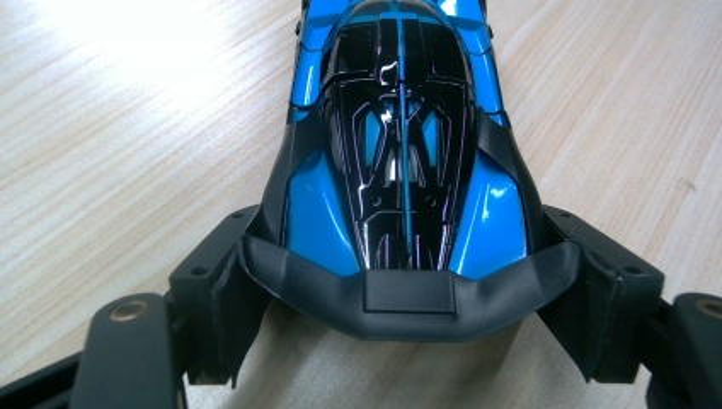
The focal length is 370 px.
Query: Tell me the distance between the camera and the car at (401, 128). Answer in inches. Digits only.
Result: 3.2
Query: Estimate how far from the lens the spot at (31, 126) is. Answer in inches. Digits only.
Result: 5.3
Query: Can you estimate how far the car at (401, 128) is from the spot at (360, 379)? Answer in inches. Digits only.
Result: 2.4
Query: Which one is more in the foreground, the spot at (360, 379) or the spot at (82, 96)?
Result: spot at (360, 379)
